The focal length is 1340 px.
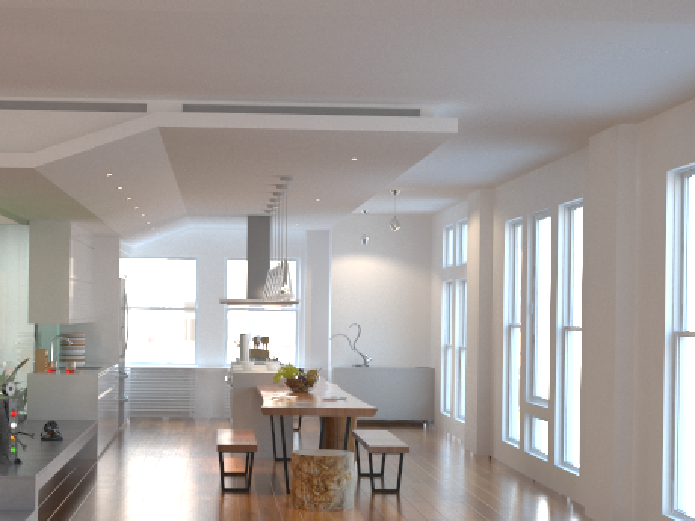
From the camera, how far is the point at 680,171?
8333mm

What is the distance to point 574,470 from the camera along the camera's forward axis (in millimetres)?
10560

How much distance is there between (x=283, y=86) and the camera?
764 centimetres

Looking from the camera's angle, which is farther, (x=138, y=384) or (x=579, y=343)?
(x=138, y=384)

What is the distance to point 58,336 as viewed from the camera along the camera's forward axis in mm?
13855

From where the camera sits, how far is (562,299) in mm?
11037

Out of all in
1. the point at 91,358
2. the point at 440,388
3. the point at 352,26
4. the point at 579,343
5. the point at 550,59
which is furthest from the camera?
the point at 440,388

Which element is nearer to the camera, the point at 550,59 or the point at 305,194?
the point at 550,59

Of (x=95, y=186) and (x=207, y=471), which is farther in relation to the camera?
(x=207, y=471)

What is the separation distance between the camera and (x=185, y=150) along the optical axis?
30.0 feet

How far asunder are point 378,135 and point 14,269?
4799 millimetres

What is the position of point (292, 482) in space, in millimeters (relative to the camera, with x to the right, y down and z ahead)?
(-402, 1620, 9701)

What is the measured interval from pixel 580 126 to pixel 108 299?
7.52m

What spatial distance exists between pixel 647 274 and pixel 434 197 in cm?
614

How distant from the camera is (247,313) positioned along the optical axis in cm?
1800

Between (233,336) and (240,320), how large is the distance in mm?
228

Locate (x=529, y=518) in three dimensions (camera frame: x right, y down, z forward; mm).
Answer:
(1275, 1814, 9398)

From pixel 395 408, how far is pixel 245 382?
4.42 m

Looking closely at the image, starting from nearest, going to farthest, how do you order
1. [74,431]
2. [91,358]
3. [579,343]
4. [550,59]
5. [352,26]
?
[352,26], [550,59], [579,343], [74,431], [91,358]

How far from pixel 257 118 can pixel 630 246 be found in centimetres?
271

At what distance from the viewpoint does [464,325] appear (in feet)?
51.5

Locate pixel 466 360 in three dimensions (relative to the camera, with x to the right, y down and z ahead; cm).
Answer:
(126, 107, 1432)

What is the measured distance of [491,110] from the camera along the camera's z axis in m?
8.50
